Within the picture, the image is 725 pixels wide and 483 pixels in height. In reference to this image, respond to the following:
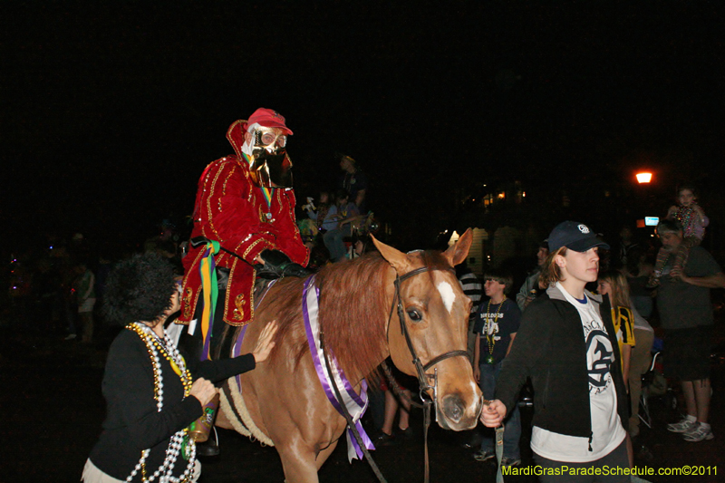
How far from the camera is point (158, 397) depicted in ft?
8.20

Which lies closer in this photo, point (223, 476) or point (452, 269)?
point (452, 269)

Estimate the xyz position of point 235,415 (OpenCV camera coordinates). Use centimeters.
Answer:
(-96, 131, 399)

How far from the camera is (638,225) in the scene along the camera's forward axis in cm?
2073

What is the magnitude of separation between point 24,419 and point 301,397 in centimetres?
686

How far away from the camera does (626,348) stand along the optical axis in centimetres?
536

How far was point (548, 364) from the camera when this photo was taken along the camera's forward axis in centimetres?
309

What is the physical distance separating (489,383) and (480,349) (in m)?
0.42

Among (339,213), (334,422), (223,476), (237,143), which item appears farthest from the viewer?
(339,213)

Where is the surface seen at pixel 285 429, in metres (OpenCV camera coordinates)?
(-0.52, 1.25, 3.52)

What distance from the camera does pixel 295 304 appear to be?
3.74 metres

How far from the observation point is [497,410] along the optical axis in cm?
280

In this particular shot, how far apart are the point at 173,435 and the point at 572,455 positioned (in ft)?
7.07

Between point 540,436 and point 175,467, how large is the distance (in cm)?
202

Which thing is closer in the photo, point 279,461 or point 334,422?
point 334,422

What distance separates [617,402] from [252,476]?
415 cm

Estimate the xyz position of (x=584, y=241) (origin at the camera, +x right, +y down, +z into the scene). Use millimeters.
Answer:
(1325, 0, 3164)

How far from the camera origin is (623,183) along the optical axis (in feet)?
68.1

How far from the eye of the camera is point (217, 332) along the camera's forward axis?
4.04 metres

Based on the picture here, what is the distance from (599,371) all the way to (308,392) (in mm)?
1783

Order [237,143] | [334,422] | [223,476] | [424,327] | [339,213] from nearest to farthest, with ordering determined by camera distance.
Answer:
[424,327]
[334,422]
[237,143]
[223,476]
[339,213]

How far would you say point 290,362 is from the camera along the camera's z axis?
3.55 meters
